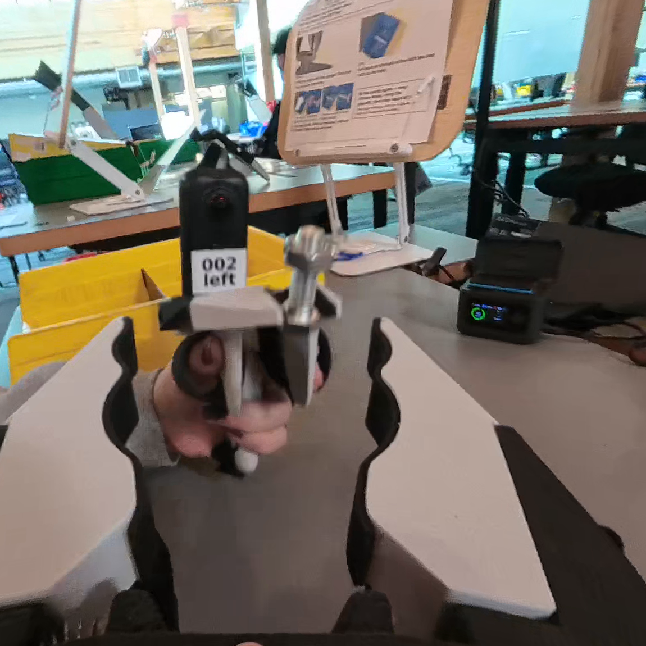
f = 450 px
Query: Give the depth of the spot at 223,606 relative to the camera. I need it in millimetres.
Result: 222 mm
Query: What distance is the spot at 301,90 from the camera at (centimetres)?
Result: 79.5 cm
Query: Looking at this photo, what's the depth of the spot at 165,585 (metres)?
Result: 0.231 m
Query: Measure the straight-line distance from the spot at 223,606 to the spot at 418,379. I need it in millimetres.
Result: 193 mm
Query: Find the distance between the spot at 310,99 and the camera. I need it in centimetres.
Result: 78.3 cm
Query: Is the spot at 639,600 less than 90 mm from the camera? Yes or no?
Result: yes
